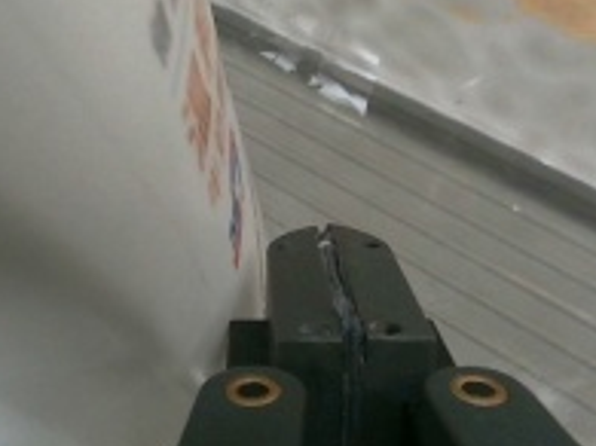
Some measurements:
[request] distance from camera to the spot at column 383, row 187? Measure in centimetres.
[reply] 19.9 cm
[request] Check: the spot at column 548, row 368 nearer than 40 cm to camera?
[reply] yes
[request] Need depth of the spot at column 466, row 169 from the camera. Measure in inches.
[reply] 7.9 in
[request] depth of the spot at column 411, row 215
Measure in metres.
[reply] 0.194 m
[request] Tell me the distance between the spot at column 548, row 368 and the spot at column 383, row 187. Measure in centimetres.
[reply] 6.7 cm
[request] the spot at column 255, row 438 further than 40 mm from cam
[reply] yes
